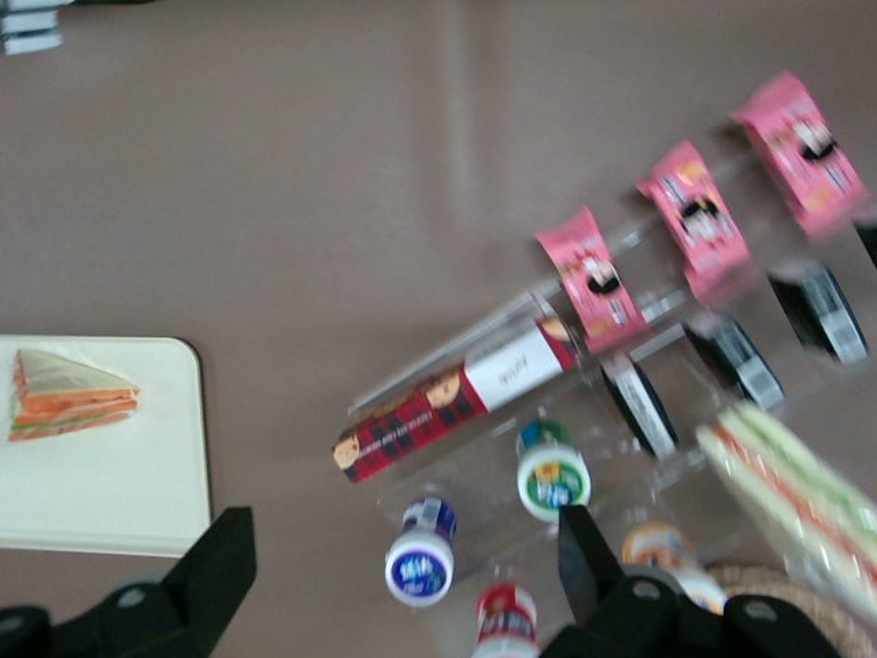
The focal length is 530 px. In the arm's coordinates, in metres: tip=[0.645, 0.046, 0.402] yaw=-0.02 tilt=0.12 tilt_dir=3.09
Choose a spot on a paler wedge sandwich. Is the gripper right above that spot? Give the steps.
Paler wedge sandwich: pixel (796, 481)
Going straight down, the gripper lands at: (485, 331)
Gap right in the image: about 0.220 m
Gap up in the image: about -0.079 m
Image right, in the arm's axes = (cos(yaw), sin(yaw)) = (cos(-0.02), sin(-0.02)) = (1.000, -0.020)
Image up, in the arm's axes = (-sin(yaw), cos(yaw)) = (0.020, 1.000)
Move = gap right * image right + gap up * image up = 0.220 * (1.000, -0.020) + (-0.079) * (0.020, 1.000) = (0.218, -0.083) m
Target = tip + move = (0.645, 0.046) + (0.218, -0.083) = (0.863, -0.037) m
Length of the move = sqrt(0.218^2 + (-0.083)^2) = 0.233 m
Lined up (within 0.02 m)? 0.233 >= 0.02, so no
